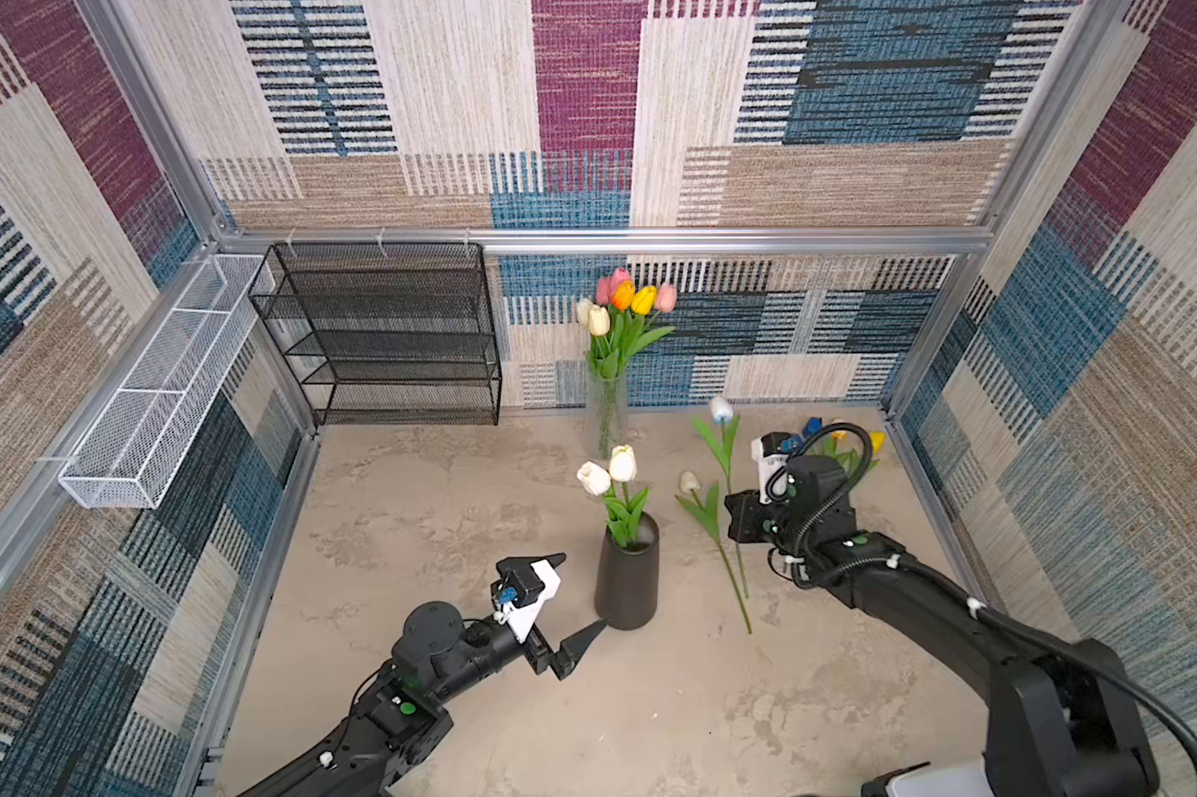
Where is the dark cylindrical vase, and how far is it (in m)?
(628, 579), 0.884 m
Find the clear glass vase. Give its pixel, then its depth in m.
(610, 397), 1.067 m
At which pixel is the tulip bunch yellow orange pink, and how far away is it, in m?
(629, 331), 0.990 m
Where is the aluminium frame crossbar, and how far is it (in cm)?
(463, 241), 93.9 cm
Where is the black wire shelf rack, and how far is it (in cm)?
(374, 334), 112.4 cm
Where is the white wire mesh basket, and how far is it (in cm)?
(133, 448), 71.8 cm
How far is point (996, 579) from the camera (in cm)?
100.5
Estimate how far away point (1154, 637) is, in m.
0.718
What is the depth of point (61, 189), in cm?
67.9
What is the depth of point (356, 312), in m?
1.095
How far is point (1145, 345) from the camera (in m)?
0.720
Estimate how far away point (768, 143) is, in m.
0.884
